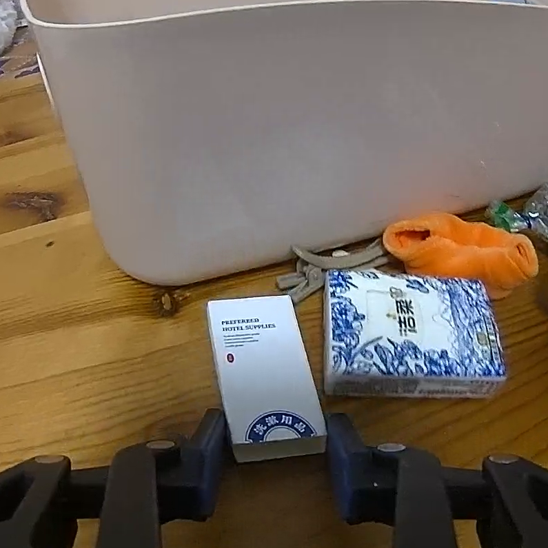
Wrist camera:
Of the blue-and-white patterned box @ column 409, row 340 and the beige plastic bin @ column 305, row 127, the smaller one in real life is the blue-and-white patterned box.
The orange sock @ column 464, row 251 sits, compared with the beige strap @ column 319, row 268, to the right in the photo.
The vertical direction in the picture that takes the beige strap @ column 319, row 268 to the beige plastic bin @ column 305, row 127 is up.
